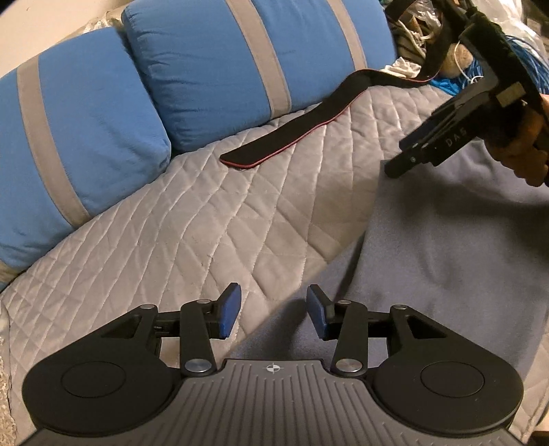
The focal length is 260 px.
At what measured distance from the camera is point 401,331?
0.242ft

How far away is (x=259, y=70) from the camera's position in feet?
1.198

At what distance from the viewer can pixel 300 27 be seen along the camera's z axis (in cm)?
35.6

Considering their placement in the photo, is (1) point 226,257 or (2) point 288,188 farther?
(2) point 288,188

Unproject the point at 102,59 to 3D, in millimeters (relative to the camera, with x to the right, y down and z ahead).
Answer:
(-268, -269, 265)

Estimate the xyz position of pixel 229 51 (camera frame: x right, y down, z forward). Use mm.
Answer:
(-70, -285, 333)

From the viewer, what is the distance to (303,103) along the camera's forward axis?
431 mm

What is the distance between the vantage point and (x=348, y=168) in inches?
12.17

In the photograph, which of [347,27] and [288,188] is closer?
[288,188]

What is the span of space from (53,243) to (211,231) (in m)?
0.306

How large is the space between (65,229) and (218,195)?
27.5cm

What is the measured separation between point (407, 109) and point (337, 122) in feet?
0.448

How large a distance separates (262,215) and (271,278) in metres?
0.082

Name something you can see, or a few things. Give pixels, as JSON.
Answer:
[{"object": "grey-blue garment", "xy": [446, 257]}]

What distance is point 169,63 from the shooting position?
30.9cm

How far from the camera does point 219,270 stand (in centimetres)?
22.5

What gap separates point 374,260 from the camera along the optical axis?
0.179 metres
